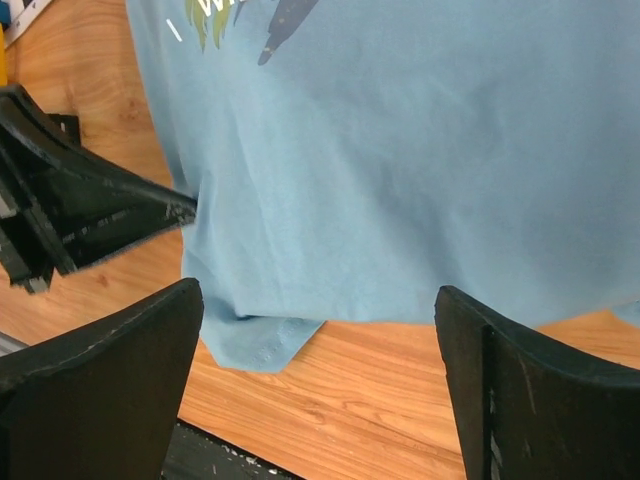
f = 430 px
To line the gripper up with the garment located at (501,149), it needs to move 7.8 cm right.
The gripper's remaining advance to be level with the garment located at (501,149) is 6.6 cm.
